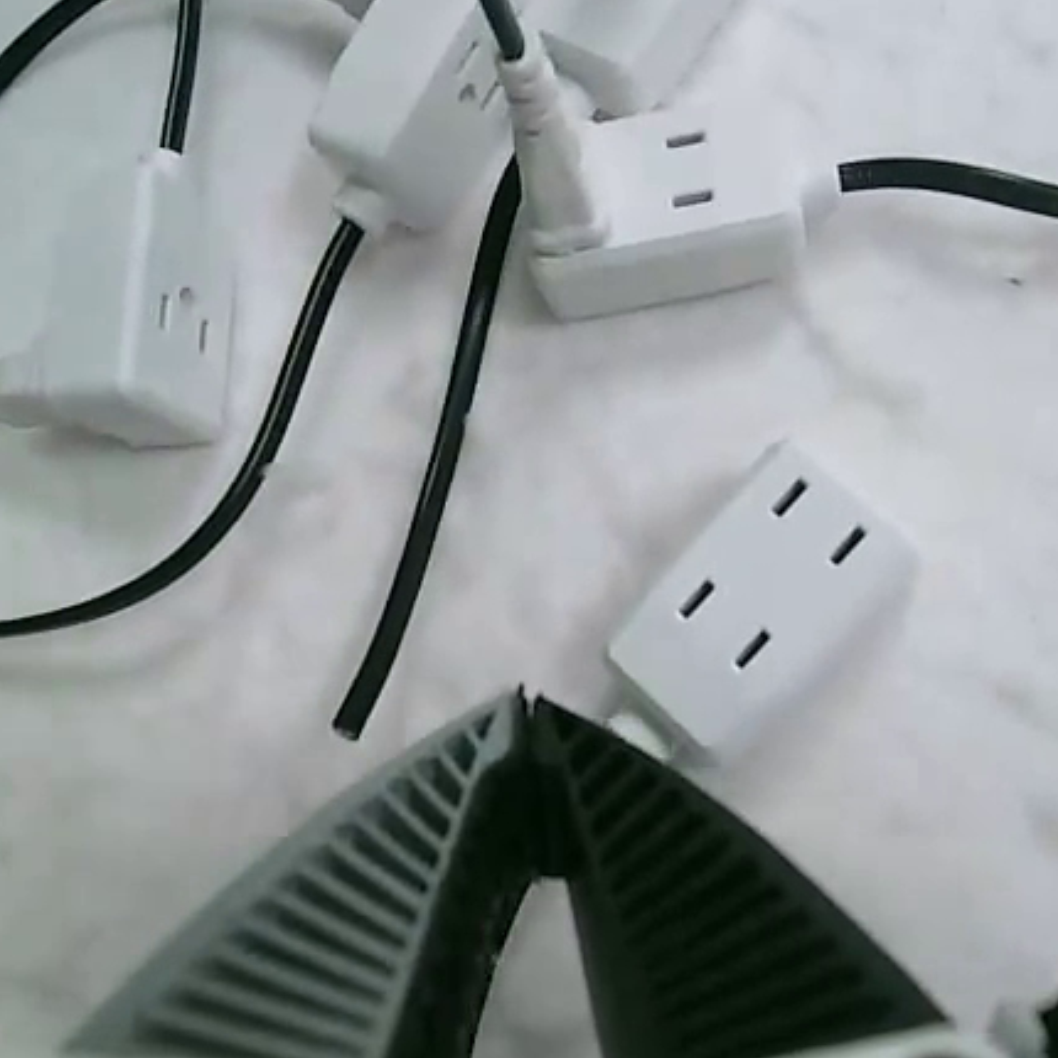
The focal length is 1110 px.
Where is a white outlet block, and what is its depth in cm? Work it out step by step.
Pixel: (763, 594)
Edges: (659, 731), (858, 497)
Size in the image = √((858 − 659)² + (731 − 497)²) = 307 px
True size ≈ 4.8 cm
Depth = focal length × true size / size in the image = 1110 × 4.8 / 307 = 17.4 cm
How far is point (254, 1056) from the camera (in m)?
0.075
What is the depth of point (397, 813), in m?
0.099
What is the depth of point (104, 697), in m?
0.216
